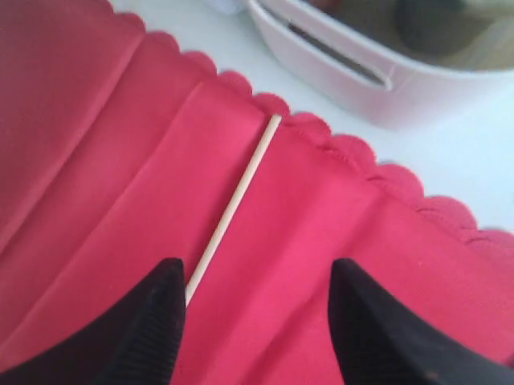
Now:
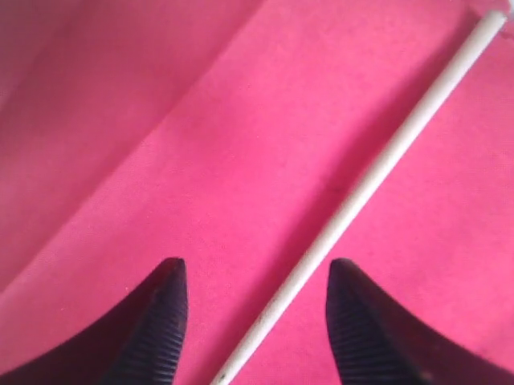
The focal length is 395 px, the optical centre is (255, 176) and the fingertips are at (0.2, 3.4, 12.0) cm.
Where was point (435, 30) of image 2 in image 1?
[252, 126]
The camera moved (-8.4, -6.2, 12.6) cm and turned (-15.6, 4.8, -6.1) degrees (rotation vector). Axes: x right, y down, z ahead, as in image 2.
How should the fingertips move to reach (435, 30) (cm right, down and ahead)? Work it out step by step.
Same point in image 1: (252, 126)
Lens distortion: small
With the camera's turn undone = (252, 126) rotated by (15.6, -4.8, 6.1) degrees = (229, 8)
Disparity in x = 229 - 435 = -206 px
Pixels from centre = 229 - 255 = -26 px
Depth = (focal length · move right - pixels from centre · move ahead) / disparity = (395 · (-8.4) - (-26) · 12.6) / (-206) = (-3318 - (-327.6)) / (-206) = -2990.4 / (-206) = 14.5 cm
Right of the camera = (x - centre x) · depth / focal length = (435 - 255) · 14.5 / 395 = 6.6 cm
Down from the camera = (y - centre y) · depth / focal length = (30 - 176) · 14.5 / 395 = -5.4 cm
From the fingertips = (right, down, depth) - fingertips = (6.6, -5.4, 14.5) - (0.2, 3.4, 12.0) = (6.4, -8.8, 2.5) cm
If I closed now, would that point be between the fingertips? no
